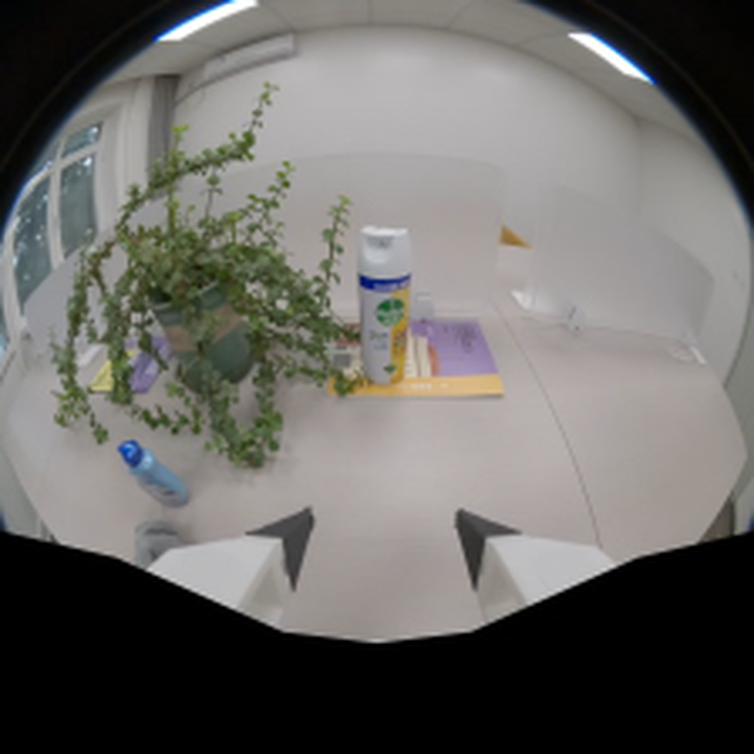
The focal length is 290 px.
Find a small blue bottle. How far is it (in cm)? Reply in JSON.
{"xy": [159, 483], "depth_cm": 24.0}
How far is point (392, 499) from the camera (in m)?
0.298
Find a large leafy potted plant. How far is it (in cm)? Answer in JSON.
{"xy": [223, 291], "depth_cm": 33.9}
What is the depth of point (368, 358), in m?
0.392
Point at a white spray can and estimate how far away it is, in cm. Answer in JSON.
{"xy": [385, 254], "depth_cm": 29.8}
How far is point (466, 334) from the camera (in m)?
0.496
